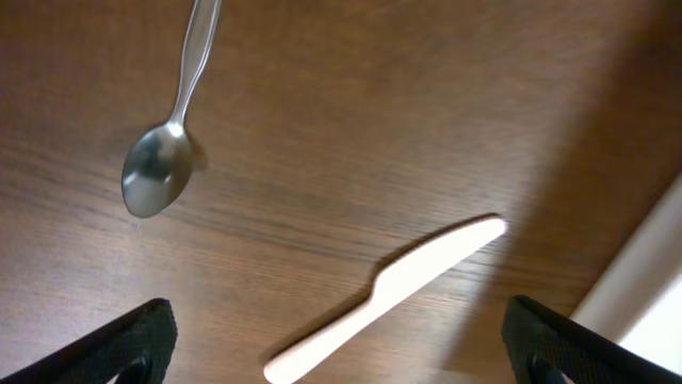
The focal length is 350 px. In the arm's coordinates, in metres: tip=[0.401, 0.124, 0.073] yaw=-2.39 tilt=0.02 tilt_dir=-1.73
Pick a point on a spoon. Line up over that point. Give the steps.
Spoon: pixel (160, 160)
Where the gripper would land: (339, 190)
Offset right in the image: about -0.076 m
Offset up in the image: about 0.021 m
Image right, in the arm's axes = (cos(yaw), sin(yaw)) = (cos(-2.39), sin(-2.39)) = (-0.731, -0.683)
Image up, in the arm's axes = (-sin(yaw), cos(yaw)) = (0.683, -0.731)
Move = offset right * image right + offset up * image up = -0.076 * (-0.731, -0.683) + 0.021 * (0.683, -0.731) = (0.070, 0.037) m
Goal = tip + move = (0.401, 0.124) + (0.070, 0.037) = (0.471, 0.161) m
Length of the move = sqrt(0.070^2 + 0.037^2) = 0.079 m
Lined up to begin with (within 0.02 m)? 0.079 >= 0.02, so no
